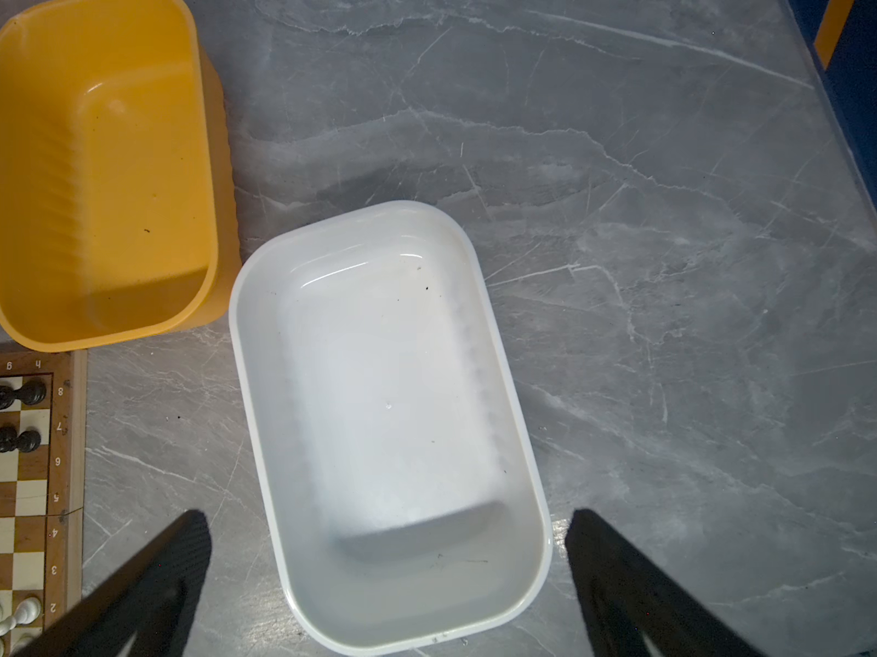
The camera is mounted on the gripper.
[request] After a 15 cm push forward along its pointing axis, is the end effector still shy of the yellow tub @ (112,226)?
(A) Yes
(B) No
[reply] (A)
[request] Sideways and up-down adjustment to point the claw at the yellow tub?
(A) 23.4 cm to the right; 0.8 cm up
(B) 23.4 cm to the left; 0.8 cm up
[reply] (B)
